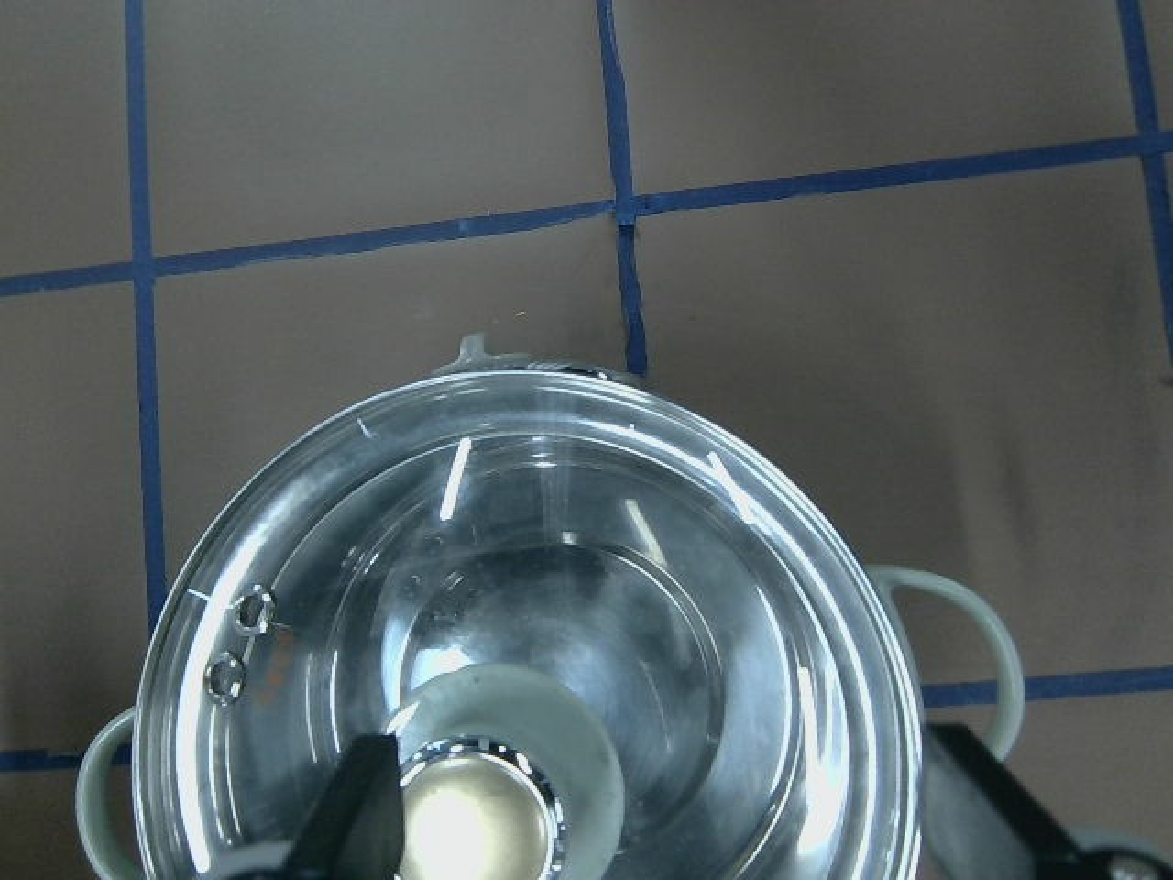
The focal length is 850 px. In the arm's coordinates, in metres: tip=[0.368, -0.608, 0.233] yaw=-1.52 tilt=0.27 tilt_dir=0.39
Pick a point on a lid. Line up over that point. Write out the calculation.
Lid: pixel (556, 545)
Going straight down, the gripper lands at: (667, 647)
Error right in the picture ≈ -0.044 m
Error up in the picture ≈ 0.042 m
Picture right, in the arm's axes = (cos(yaw), sin(yaw)) = (cos(-1.52), sin(-1.52)) = (0.051, -0.999)
Picture up, in the arm's axes = (-sin(yaw), cos(yaw)) = (0.999, 0.051)
Move = error right · picture right + error up · picture up = -0.044 · (0.051, -0.999) + 0.042 · (0.999, 0.051) = (0.040, 0.046) m
Goal = tip + move = (0.368, -0.608) + (0.040, 0.046) = (0.408, -0.562) m
Length of the move = √(0.040² + 0.046²) = 0.061 m
Already lined up (within 0.02 m)? 0.061 ≥ 0.02, so no
